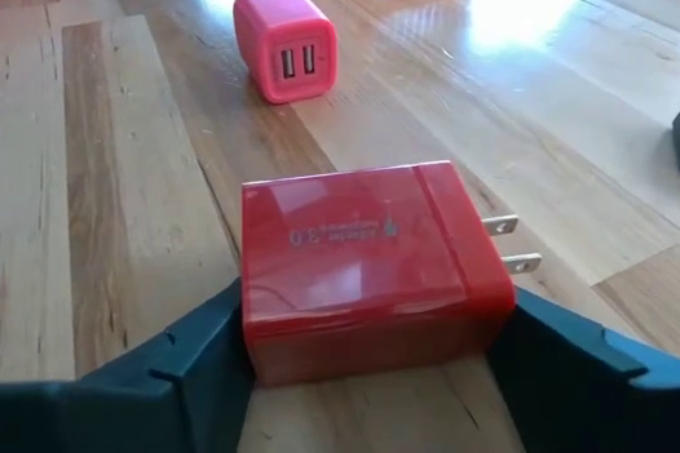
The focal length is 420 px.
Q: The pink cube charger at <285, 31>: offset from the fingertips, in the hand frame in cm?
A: 3.1 left; 6.7 up; 7.6 forward
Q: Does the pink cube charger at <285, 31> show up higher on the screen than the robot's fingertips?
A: yes
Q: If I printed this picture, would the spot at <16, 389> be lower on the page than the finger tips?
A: yes
